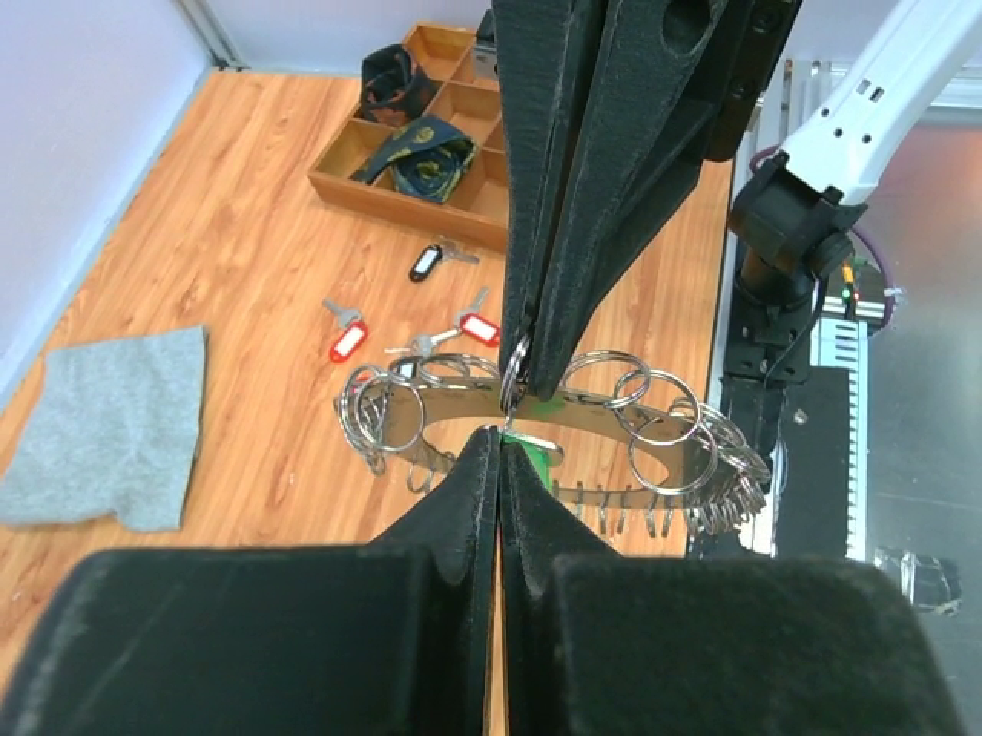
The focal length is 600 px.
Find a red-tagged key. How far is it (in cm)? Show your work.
Pixel: (356, 330)
Edge pixels: (330, 359), (364, 325)
Size in pixels = √((364 − 330)² + (359 − 325)²) = 48 px
Real size ≈ 4.7 cm
Distance = focal length × real size / size in pixels = 600 × 4.7 / 48 = 58.8 cm
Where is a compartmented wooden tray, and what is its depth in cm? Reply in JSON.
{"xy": [468, 100], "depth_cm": 68.6}
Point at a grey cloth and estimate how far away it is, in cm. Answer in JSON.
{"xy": [114, 425], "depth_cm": 57.9}
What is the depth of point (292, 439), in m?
0.569
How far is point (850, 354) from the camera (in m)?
0.527
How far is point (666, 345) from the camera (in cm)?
55.7
